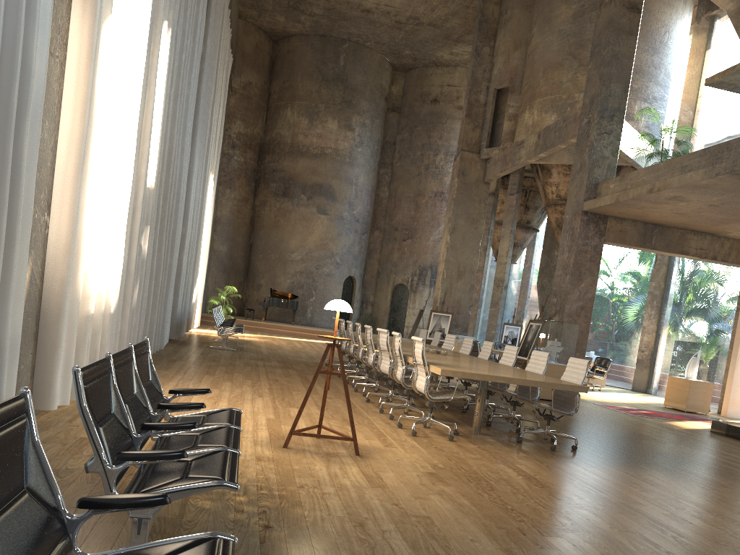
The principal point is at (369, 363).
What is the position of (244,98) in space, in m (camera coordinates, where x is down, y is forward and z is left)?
(-10.30, 24.72, 4.88)

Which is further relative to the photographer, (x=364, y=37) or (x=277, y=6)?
(x=364, y=37)

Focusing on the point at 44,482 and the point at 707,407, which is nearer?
the point at 44,482

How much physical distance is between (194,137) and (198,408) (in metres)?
11.0

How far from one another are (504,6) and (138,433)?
19984 millimetres

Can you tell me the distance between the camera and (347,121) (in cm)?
2505

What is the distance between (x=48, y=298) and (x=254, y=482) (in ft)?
7.66

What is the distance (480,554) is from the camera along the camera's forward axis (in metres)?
3.43

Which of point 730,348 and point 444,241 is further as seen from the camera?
point 444,241

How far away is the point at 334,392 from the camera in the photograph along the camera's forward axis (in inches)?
360

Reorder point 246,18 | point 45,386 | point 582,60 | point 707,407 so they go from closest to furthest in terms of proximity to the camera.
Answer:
point 45,386, point 707,407, point 582,60, point 246,18

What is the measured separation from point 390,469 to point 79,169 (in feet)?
11.2

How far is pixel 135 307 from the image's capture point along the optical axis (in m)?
8.17

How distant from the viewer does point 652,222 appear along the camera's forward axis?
13.2m

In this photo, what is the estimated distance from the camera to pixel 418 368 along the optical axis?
696cm

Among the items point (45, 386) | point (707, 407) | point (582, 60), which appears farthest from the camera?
point (582, 60)

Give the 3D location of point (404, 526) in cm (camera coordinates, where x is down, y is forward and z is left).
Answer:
(95, 372, -20)

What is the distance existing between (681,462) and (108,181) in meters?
6.77

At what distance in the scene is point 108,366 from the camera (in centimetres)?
302

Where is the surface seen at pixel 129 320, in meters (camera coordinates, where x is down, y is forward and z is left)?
(-0.53, 7.78, 2.94)

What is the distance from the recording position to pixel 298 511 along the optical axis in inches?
147

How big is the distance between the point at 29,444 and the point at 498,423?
23.2 feet

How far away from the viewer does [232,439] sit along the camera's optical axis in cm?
351
